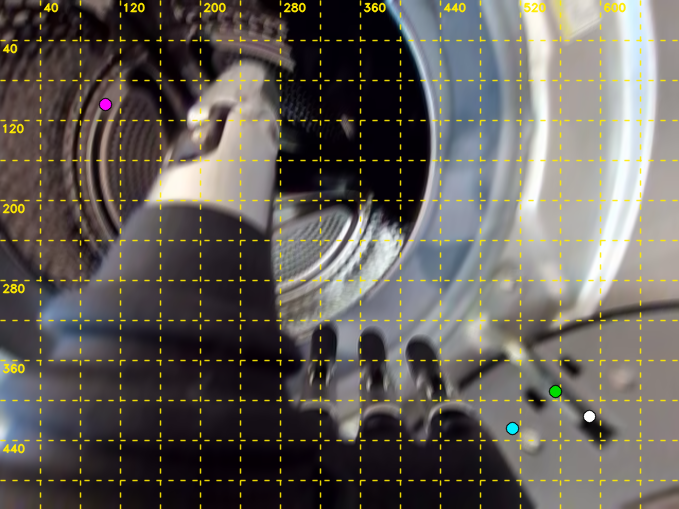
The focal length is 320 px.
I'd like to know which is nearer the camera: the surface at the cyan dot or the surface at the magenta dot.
The surface at the cyan dot

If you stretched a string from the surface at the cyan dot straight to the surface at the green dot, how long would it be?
0.025 metres

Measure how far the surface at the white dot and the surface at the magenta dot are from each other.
0.660 metres

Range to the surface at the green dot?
0.134 metres

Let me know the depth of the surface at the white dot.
0.125 metres

